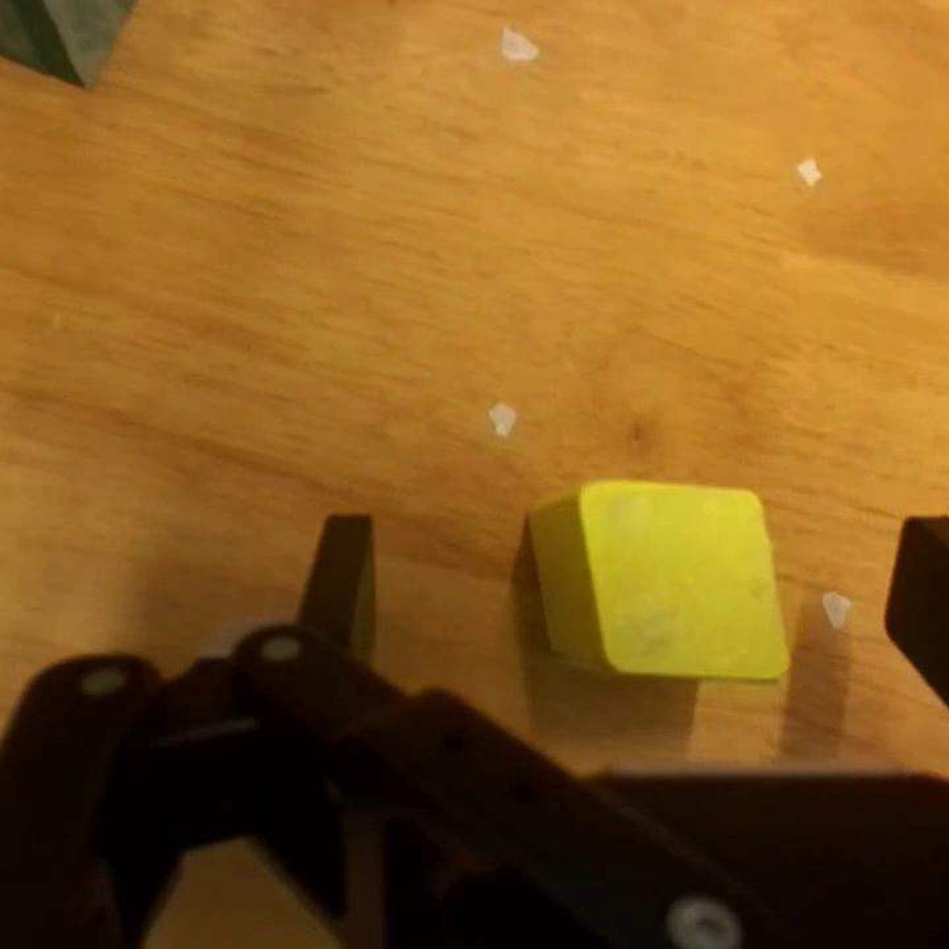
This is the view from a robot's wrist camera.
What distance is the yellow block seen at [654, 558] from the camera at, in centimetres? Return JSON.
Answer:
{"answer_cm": 16.5}
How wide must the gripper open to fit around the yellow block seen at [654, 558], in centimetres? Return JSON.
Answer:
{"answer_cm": 4.2}
